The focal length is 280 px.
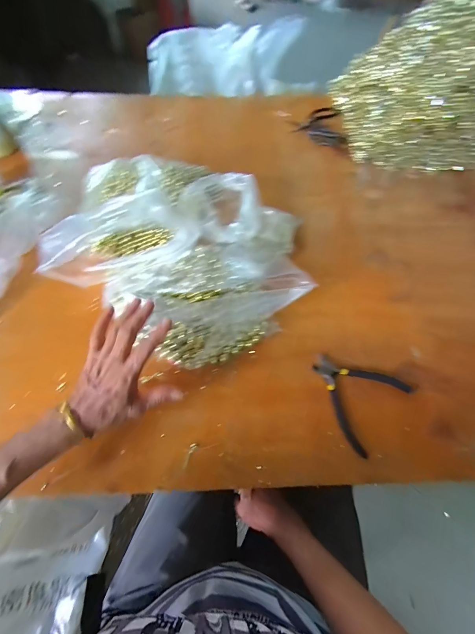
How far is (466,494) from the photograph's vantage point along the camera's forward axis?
0.89 metres

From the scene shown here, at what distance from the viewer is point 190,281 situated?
1.552 feet

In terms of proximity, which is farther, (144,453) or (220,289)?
(220,289)

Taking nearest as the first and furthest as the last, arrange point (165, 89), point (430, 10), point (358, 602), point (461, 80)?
1. point (358, 602)
2. point (461, 80)
3. point (430, 10)
4. point (165, 89)

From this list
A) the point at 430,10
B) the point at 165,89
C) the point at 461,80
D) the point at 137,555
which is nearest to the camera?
the point at 137,555

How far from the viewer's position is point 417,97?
0.58 meters

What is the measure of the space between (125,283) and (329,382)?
0.34 m

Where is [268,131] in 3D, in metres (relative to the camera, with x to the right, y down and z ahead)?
(0.078, -0.466, 0.713)

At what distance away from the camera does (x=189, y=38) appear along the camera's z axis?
1163 mm

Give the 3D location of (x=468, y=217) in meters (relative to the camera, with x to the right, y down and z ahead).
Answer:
(0.469, -0.202, 0.576)

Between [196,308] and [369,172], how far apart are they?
1.660ft

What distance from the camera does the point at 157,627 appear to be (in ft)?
0.72

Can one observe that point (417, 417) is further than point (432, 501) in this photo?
No

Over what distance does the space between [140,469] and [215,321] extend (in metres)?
0.23

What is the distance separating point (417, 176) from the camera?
624 millimetres

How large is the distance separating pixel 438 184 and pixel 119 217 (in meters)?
0.66

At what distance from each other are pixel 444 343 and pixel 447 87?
50.5 centimetres

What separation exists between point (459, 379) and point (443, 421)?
7.2 centimetres

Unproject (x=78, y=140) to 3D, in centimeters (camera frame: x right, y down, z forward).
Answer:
(-38.1, -42.1, 67.9)

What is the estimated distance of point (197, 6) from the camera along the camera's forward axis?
193.3cm

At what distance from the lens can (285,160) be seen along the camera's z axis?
0.67m

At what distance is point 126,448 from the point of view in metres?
0.39

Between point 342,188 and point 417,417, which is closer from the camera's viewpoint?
point 417,417
